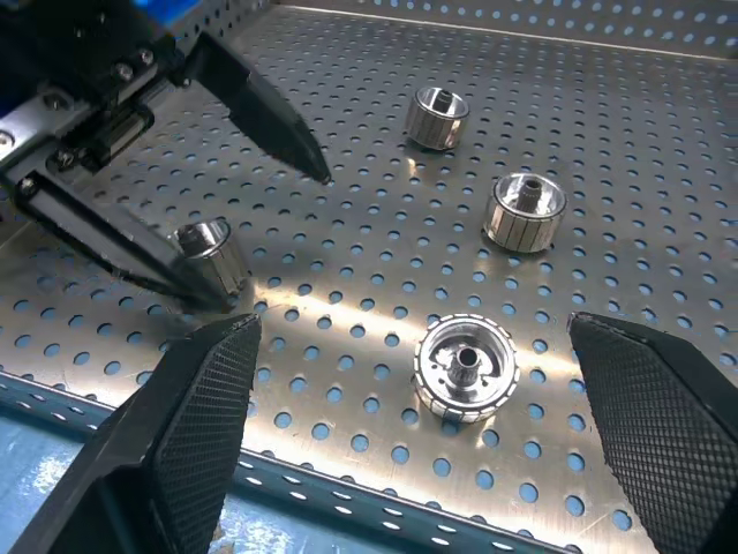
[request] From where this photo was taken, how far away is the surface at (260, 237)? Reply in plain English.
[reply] Roughly 0.245m from the viewpoint.
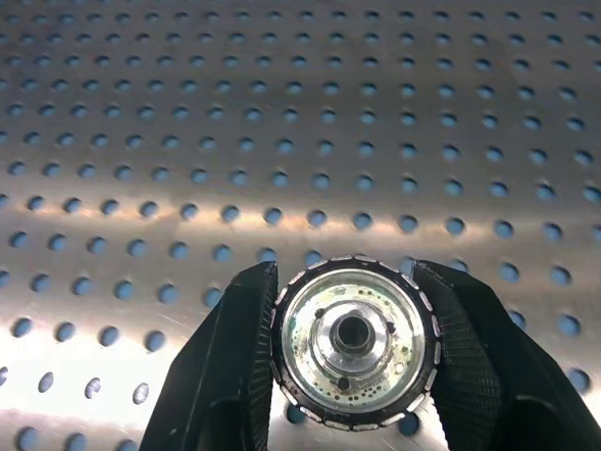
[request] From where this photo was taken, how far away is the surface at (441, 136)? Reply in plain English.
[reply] Roughly 0.184m from the viewpoint.
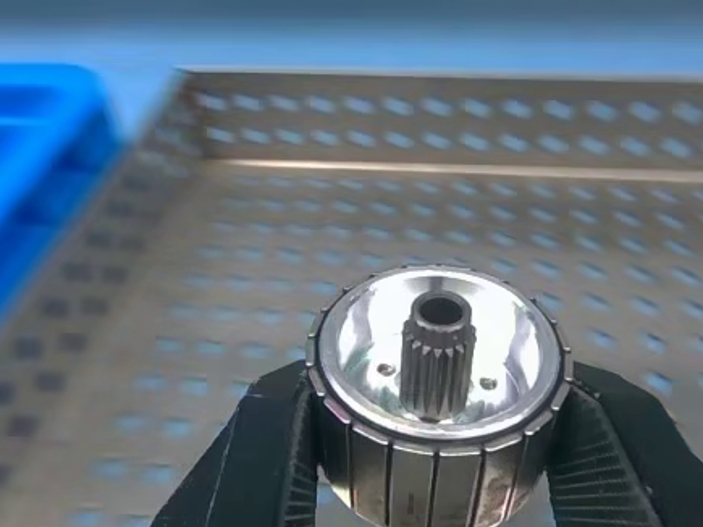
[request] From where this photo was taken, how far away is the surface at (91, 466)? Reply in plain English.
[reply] Roughly 0.183m from the viewpoint.
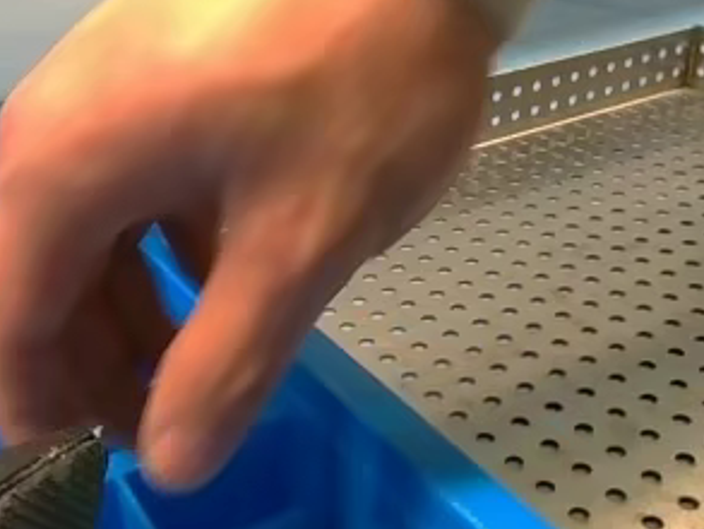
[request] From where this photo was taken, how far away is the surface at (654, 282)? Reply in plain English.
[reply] Roughly 0.401m from the viewpoint.
